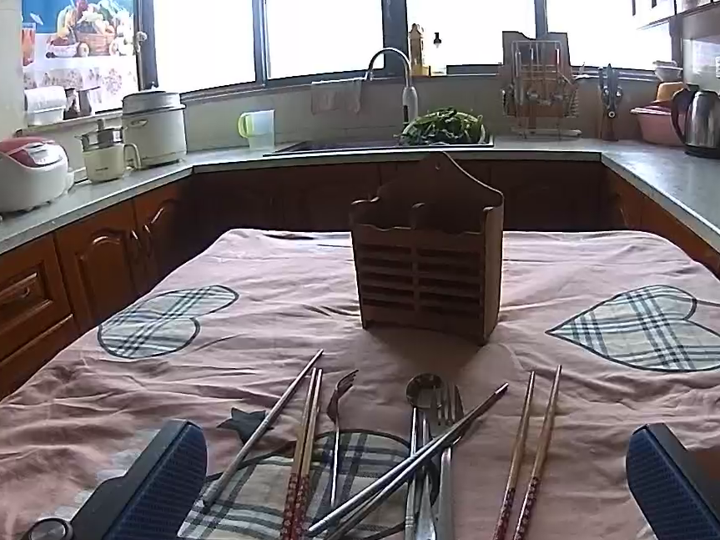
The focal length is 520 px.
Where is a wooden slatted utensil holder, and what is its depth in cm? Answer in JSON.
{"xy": [427, 244], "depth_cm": 50.8}
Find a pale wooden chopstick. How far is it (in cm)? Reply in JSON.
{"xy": [520, 440], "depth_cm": 36.1}
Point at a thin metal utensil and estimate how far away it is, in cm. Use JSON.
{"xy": [307, 368], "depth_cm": 47.6}
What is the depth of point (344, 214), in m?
1.718
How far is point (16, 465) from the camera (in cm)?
32.2
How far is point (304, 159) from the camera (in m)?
1.659
